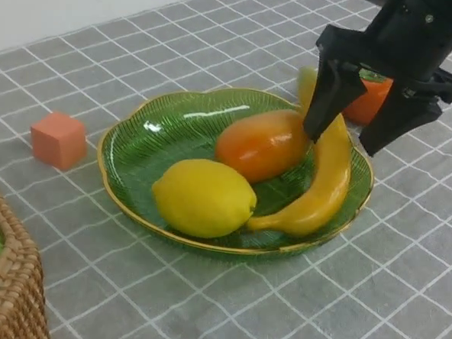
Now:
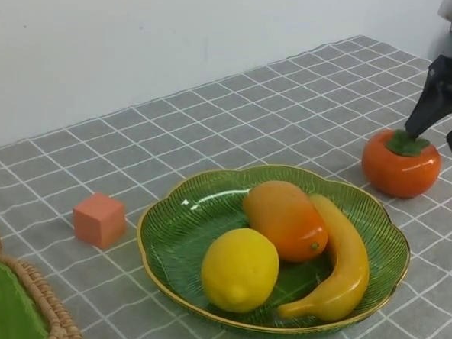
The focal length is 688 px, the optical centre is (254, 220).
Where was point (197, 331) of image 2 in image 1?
[159, 253]
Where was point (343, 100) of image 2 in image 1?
[312, 25]
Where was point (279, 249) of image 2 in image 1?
[242, 172]
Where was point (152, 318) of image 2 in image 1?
[113, 239]
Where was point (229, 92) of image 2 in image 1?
[195, 14]
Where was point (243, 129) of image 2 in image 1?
[208, 52]
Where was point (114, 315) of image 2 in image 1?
[74, 236]
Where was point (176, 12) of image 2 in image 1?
out of view
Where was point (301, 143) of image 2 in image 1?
[268, 68]
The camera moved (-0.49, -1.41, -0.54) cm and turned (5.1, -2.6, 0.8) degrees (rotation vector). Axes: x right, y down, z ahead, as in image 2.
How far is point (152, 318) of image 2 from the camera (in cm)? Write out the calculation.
In image 1: (113, 239)
Lens distortion: small
With the camera's turn undone = (113, 239) rotated by (-5.1, 2.6, -0.8) degrees = (145, 302)
Shift in y = 302 - 318 = -16 px
Pixels from centre = 302 - 220 = 82 px
Depth = (focal length · move down - pixels from centre · move ahead) / shift = (688 · (-1.41) - 82 · (-0.54)) / (-16) = (-970.08 - (-44.28)) / (-16) = -925.8 / (-16) = 57.9 cm
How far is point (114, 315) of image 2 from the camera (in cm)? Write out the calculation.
In image 1: (74, 236)
Lens distortion: small
With the camera's turn undone = (74, 236) rotated by (-5.1, 2.6, -0.8) degrees = (107, 299)
Shift in y = 299 - 315 = -16 px
Pixels from centre = 299 - 220 = 79 px
Depth = (focal length · move down - pixels from centre · move ahead) / shift = (688 · (-1.41) - 79 · (-0.54)) / (-16) = (-970.08 - (-42.66)) / (-16) = -927.42 / (-16) = 58.0 cm
